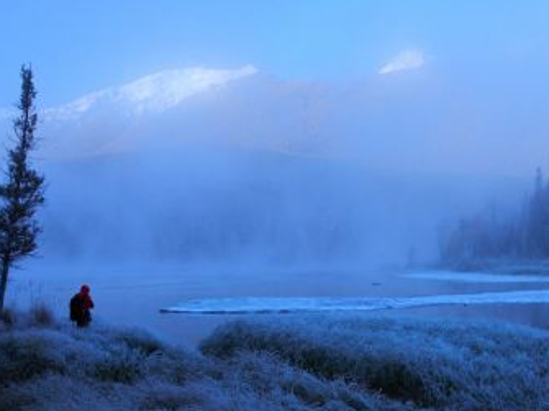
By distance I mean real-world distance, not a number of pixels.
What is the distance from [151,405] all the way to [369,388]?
6.06m

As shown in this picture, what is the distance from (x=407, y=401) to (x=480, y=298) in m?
31.0

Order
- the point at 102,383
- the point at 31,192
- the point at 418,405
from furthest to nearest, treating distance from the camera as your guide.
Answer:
the point at 31,192 → the point at 418,405 → the point at 102,383

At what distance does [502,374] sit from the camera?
1184 cm

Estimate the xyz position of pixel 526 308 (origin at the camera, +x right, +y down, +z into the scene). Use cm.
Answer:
(1439, 589, 3098)

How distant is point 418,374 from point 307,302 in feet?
72.1

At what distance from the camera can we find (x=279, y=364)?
1181 centimetres

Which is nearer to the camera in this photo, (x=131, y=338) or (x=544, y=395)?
(x=544, y=395)

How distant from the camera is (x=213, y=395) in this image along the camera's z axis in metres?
7.57

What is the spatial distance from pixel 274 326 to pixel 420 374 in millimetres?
5887

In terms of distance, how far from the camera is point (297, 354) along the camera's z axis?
14.0 meters

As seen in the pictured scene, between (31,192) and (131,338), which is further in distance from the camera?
(31,192)

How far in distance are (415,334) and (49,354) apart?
31.6ft

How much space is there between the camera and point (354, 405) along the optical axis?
367 inches

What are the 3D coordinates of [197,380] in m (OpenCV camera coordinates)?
(-1.33, 3.05, 9.67)

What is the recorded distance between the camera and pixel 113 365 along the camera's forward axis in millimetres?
10841

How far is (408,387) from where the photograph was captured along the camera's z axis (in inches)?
462

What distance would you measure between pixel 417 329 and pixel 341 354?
435cm

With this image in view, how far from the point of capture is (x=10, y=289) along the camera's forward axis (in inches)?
1564

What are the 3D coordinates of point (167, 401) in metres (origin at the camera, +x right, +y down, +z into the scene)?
(-1.41, 2.63, 7.45)

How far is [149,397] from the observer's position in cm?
763

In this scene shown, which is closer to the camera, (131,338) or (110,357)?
(110,357)

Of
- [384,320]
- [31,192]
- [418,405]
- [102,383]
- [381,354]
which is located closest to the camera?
[102,383]
